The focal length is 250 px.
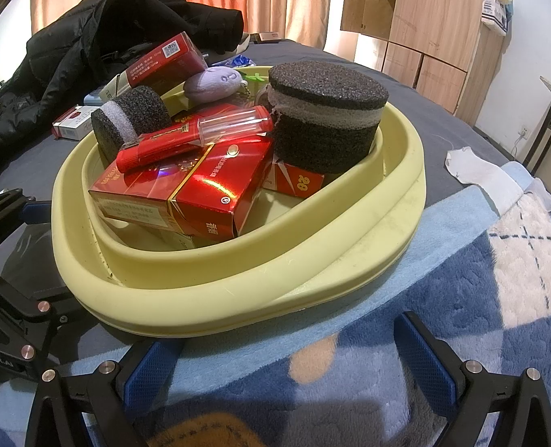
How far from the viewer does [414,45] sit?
3.788 ft

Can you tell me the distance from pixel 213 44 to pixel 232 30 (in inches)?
2.13

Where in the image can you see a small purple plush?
[215, 81]

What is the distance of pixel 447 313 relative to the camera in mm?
103

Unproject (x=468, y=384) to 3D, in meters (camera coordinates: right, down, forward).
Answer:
(0.061, 0.051, 0.051)

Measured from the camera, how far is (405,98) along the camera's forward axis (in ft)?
0.973

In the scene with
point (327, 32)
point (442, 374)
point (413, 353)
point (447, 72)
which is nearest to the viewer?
point (442, 374)

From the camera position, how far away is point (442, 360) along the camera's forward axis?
64 millimetres

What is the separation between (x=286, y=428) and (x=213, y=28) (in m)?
0.477

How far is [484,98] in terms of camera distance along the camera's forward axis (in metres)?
1.122

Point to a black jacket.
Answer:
[97,35]

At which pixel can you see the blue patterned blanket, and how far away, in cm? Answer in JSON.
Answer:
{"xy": [470, 330], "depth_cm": 9.5}

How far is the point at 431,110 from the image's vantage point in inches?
11.19

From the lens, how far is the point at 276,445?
0.072 meters

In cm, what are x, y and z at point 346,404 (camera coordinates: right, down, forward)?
(2.9, 7.5, 8.3)

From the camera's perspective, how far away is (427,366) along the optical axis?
70 millimetres

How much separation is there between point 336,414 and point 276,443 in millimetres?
28

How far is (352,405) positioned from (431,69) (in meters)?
1.764

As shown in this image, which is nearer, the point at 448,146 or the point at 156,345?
the point at 156,345

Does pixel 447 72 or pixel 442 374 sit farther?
pixel 447 72
